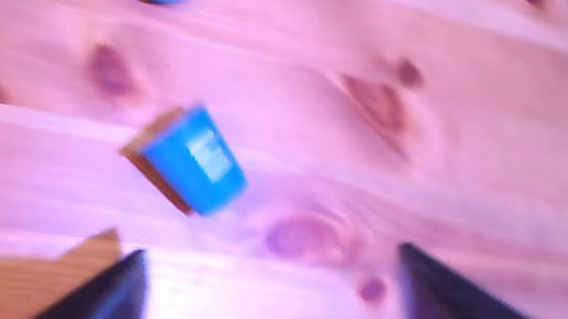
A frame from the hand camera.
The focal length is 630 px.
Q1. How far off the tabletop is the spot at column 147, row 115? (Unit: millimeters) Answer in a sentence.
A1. Its height is 0mm.

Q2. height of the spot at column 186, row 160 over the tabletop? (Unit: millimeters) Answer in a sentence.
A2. It's 29mm up.

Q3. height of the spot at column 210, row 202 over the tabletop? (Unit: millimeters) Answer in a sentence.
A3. It's 22mm up.

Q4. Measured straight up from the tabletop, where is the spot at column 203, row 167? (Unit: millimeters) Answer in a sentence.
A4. Its height is 28mm.

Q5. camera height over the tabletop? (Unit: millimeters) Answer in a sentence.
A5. It's 251mm up.

